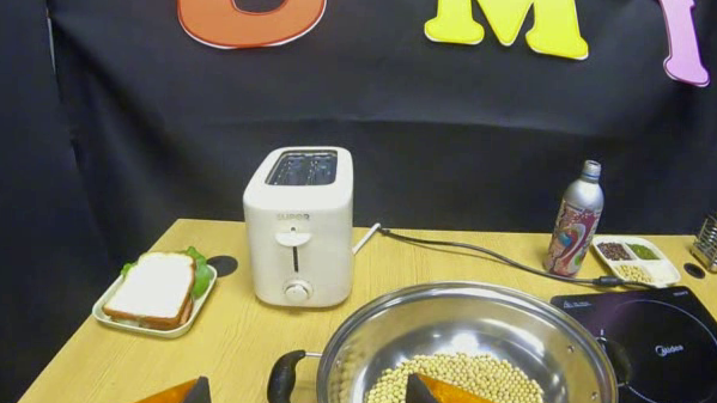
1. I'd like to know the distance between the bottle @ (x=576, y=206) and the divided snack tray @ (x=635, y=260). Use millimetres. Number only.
195
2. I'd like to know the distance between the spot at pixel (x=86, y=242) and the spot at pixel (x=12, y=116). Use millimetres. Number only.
323
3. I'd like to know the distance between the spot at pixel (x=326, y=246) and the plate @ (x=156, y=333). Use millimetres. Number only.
221
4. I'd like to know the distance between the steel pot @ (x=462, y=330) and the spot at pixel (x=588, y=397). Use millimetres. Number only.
158
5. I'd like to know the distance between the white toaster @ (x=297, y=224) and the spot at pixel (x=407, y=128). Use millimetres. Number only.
380
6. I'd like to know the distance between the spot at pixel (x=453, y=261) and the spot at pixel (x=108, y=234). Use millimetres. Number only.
667
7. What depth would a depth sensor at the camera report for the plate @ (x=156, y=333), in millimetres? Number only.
354
